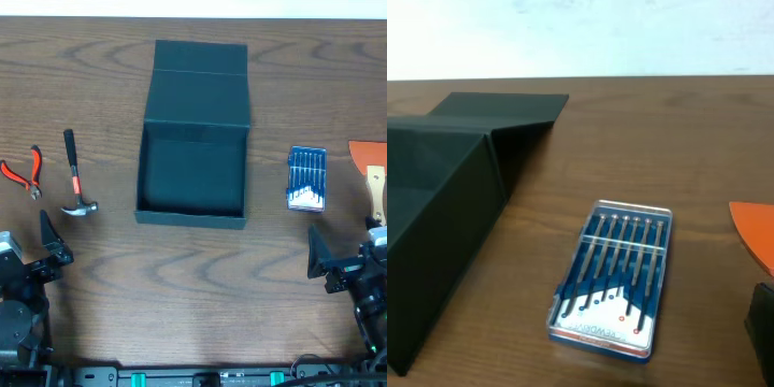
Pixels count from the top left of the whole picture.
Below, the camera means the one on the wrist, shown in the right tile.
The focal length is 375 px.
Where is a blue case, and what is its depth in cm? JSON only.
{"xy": [615, 274], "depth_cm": 29.0}
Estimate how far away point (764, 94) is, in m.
0.503
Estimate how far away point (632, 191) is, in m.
0.372
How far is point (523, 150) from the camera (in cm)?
45.3
